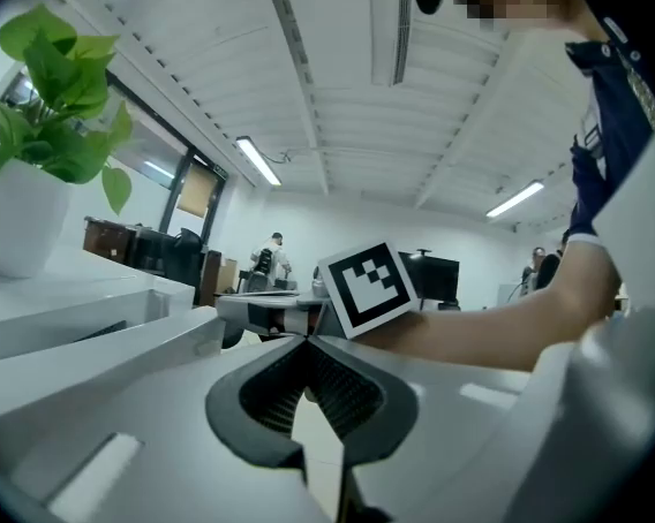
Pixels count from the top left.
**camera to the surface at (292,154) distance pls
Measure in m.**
2.247 m, roughly.

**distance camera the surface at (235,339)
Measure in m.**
Its depth is about 1.046 m.

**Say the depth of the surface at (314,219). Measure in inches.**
I'd say 129.1 in.

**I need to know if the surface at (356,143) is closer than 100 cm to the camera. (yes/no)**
No

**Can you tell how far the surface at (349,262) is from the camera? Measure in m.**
It's 0.137 m away.

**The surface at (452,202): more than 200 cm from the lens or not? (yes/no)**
Yes

